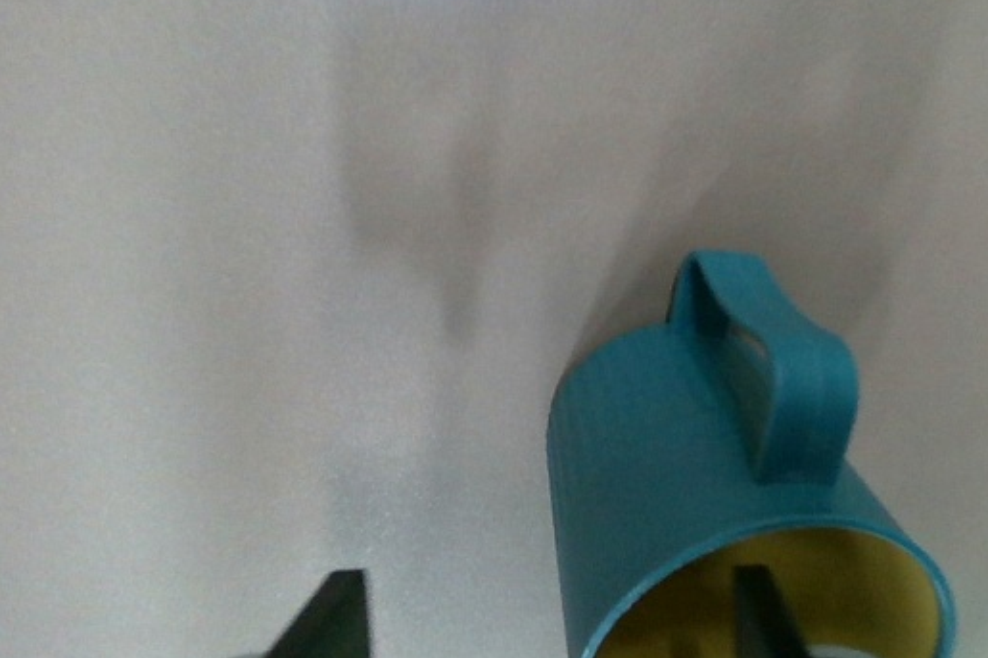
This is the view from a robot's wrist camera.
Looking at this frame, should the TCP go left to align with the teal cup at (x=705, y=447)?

no

